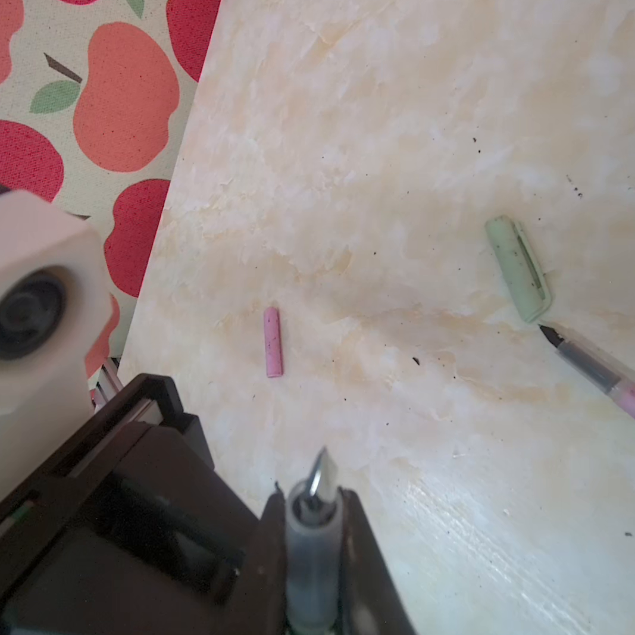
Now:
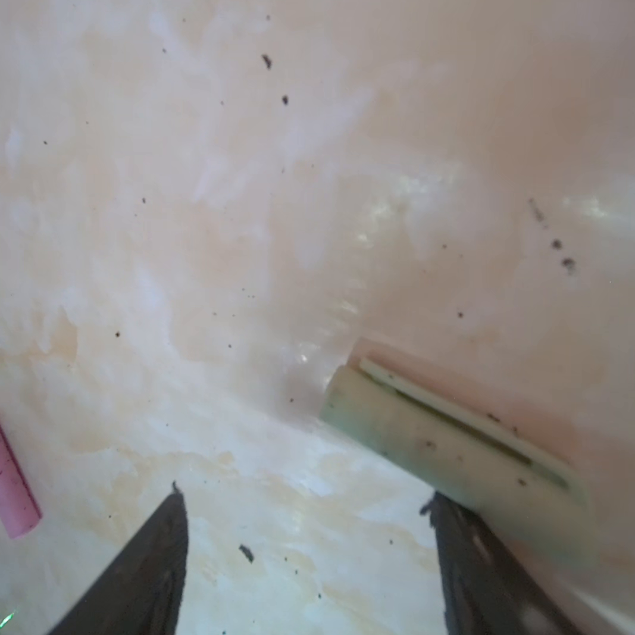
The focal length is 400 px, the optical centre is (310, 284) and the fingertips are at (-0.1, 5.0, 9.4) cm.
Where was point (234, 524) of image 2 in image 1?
[412, 345]
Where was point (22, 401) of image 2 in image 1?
[301, 300]
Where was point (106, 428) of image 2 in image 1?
[350, 305]
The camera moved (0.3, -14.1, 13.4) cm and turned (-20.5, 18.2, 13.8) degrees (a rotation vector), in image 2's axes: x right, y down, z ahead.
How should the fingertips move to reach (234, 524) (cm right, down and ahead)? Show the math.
Same point in image 1: (412, 345)
Lens distortion: small
Without the rotation = (412, 345) rotated by (20.5, -18.2, -13.8) degrees = (277, 190)
Disparity in y = 190 - 524 = -334 px
Pixels from centre = 190 - 284 = -94 px
Depth = (focal length · move down - pixels from centre · move ahead) / disparity = (400 · (-14.1) - (-94) · 13.4) / (-334) = (-5640 - (-1259.6)) / (-334) = -4380.4 / (-334) = 13.1 cm
Right of the camera ≈ -2.5 cm
Down from the camera ≈ 7.4 cm
Offset = (right, down, depth) - fingertips = (-2.5, 7.4, 13.1) - (-0.1, 5.0, 9.4) = (-2.4, 2.4, 3.7) cm
Between the fingers? no
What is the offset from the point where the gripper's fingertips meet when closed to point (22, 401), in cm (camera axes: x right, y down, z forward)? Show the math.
Same point in image 1: (301, 300)
Lens distortion: small
Without the rotation = (301, 300) rotated by (20.5, -18.2, -13.8) degrees = (150, 168)
Disparity in y = 168 - 401 = -233 px
Pixels from centre = 168 - 284 = -116 px
Depth = (focal length · move down - pixels from centre · move ahead) / disparity = (400 · (-14.1) - (-116) · 13.4) / (-233) = (-5640 - (-1554.4)) / (-233) = -4085.6 / (-233) = 17.5 cm
Right of the camera ≈ -12.6 cm
Down from the camera ≈ 4.8 cm
Offset = (right, down, depth) - fingertips = (-12.6, 4.8, 17.5) - (-0.1, 5.0, 9.4) = (-12.5, -0.2, 8.1) cm
Between the fingers? no
